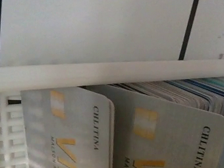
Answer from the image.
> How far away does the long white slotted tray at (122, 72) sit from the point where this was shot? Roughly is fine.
approx. 10 cm
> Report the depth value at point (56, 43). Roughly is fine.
approx. 12 cm
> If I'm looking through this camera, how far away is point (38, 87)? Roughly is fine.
approx. 9 cm
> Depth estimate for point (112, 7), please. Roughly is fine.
approx. 13 cm
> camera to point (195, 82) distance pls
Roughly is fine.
approx. 11 cm
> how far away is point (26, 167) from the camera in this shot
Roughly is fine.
approx. 14 cm
